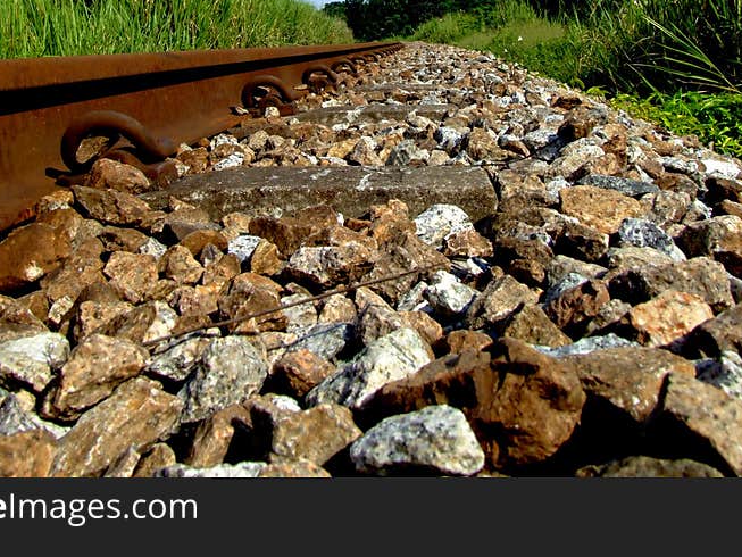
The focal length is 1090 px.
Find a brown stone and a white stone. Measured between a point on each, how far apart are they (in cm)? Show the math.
Brown stone: pixel (497, 400), depth ≈ 39.0 cm
White stone: pixel (420, 443), depth ≈ 37.6 cm
Difference in the image plane ≈ 3.1 cm
Depth difference = 39.0 - 37.6 = 1.4 cm
Total distance = sqrt(difference in the image plane^2 + depth difference^2) = sqrt(3.1^2 + 1.4^2) = 3.4 cm
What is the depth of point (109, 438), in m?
0.422
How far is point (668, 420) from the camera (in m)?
0.371
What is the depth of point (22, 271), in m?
0.578
